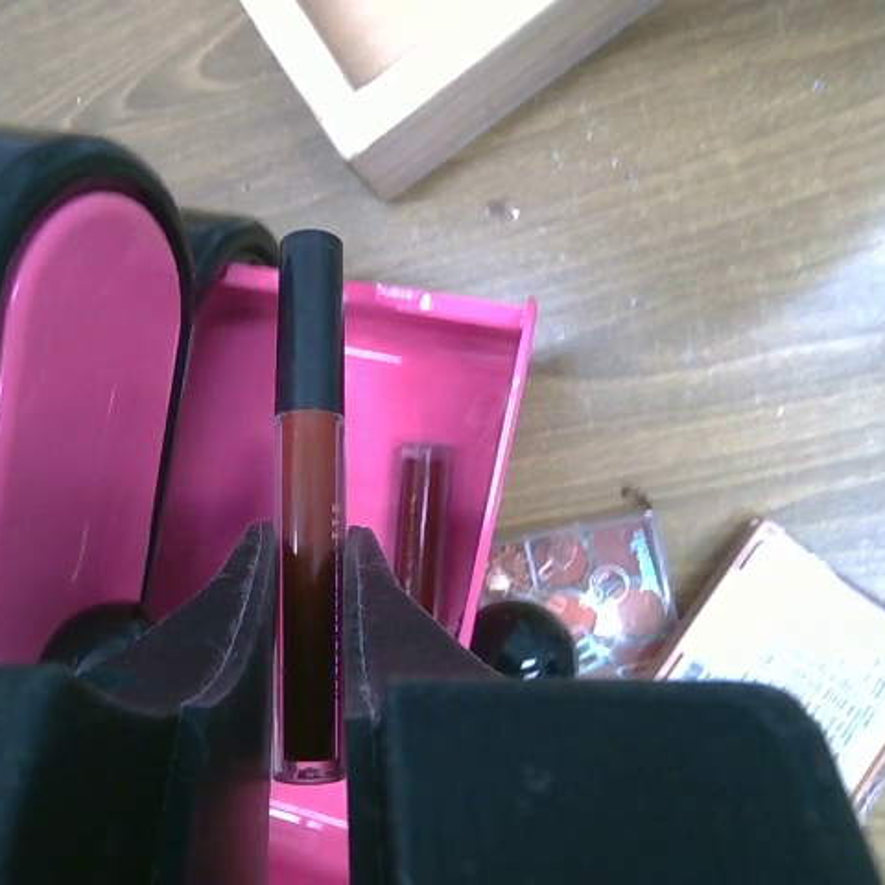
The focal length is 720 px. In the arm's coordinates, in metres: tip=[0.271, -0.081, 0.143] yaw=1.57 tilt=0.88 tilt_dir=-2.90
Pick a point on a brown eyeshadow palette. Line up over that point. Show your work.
Brown eyeshadow palette: at (594, 572)
Spot straight below the gripper: (380, 513)
Gap right in the image ≈ 0.058 m
Gap up in the image ≈ -0.027 m
Image right, in the arm's axes = (cos(yaw), sin(yaw)) = (cos(1.57), sin(1.57)) = (0.001, 1.000)
Image up, in the arm's axes = (-sin(yaw), cos(yaw)) = (-1.000, 0.001)
Move = gap right * image right + gap up * image up = 0.058 * (0.001, 1.000) + (-0.027) * (-1.000, 0.001) = (0.027, 0.058) m
Goal = tip + move = (0.271, -0.081) + (0.027, 0.058) = (0.298, -0.023) m
Length of the move = sqrt(0.027^2 + 0.058^2) = 0.064 m
Lined up before moving (within 0.02 m)? 0.064 >= 0.02, so no
